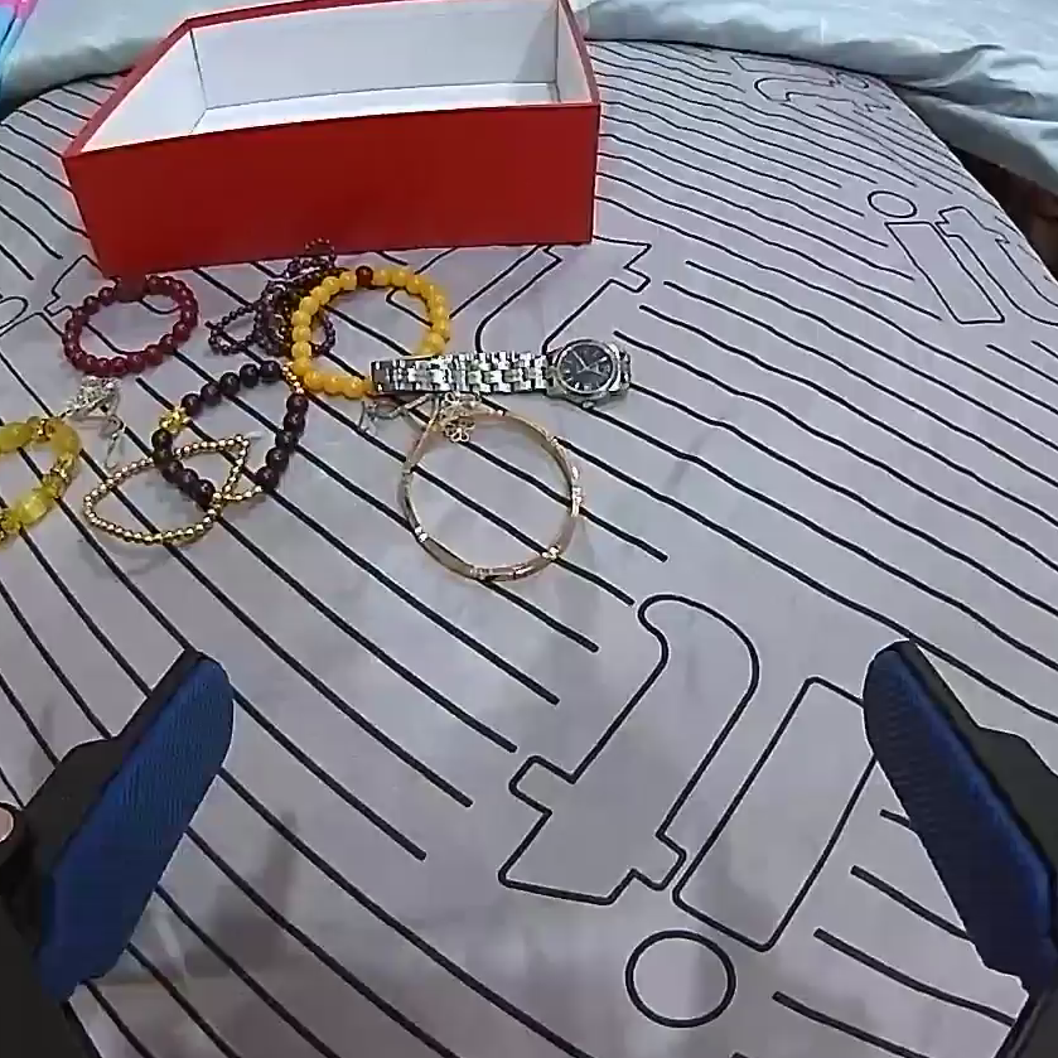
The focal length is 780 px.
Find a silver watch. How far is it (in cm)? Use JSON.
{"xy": [592, 371], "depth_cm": 27.4}
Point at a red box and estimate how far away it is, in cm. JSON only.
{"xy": [444, 115], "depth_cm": 27.7}
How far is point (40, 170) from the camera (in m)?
0.390
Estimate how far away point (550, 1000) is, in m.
0.149
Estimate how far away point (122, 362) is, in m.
0.277
